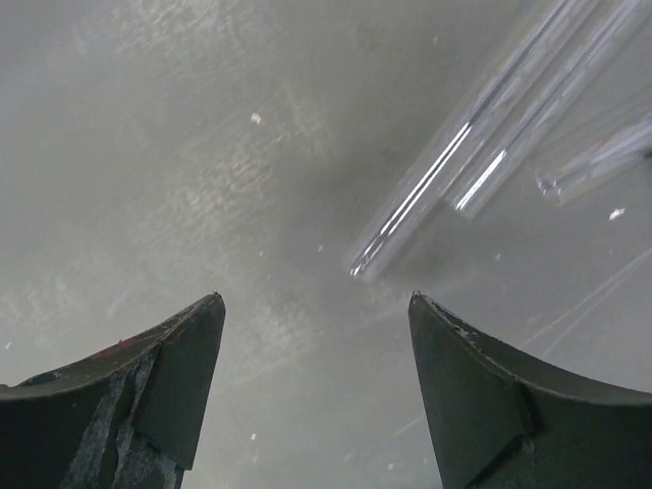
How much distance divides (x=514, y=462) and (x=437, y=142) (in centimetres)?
12.7

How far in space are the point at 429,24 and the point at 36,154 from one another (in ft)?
0.59

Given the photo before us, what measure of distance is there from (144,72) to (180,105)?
1.9cm

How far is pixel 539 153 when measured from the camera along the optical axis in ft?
0.54

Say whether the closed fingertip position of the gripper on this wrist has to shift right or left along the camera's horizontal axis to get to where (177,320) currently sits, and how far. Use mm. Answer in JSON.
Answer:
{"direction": "left", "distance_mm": 38}

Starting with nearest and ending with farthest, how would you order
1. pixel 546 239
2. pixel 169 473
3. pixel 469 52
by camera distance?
pixel 169 473
pixel 469 52
pixel 546 239

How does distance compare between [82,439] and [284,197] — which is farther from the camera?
[284,197]

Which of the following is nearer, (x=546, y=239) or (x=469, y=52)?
(x=469, y=52)

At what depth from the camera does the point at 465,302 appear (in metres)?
0.19

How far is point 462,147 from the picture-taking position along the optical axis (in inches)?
6.54

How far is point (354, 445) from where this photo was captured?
0.22 meters

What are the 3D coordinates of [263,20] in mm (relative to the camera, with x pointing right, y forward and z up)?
(-25, 157, 90)

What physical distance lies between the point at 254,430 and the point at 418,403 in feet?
0.30

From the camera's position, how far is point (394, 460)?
222 millimetres

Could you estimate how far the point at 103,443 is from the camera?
6.7cm

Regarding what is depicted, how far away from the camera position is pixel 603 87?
155mm

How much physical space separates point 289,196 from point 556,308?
135 mm

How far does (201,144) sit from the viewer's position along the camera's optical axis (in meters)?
0.17

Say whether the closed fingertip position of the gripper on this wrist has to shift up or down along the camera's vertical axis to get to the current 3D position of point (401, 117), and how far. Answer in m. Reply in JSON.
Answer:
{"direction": "up", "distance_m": 0.074}

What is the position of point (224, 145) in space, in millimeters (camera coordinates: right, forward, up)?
(-44, 173, 45)

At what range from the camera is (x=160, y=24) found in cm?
16.0

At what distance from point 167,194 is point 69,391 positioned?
0.13 m

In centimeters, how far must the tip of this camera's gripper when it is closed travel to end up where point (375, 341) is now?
6.3

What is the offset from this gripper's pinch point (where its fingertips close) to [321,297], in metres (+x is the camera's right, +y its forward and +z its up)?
(0.002, 0.044, -0.004)

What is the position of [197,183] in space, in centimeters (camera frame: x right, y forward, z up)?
(-5.8, 18.0, 2.9)

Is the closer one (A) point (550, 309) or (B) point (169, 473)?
(B) point (169, 473)

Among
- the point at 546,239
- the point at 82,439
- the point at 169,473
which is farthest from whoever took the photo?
the point at 546,239
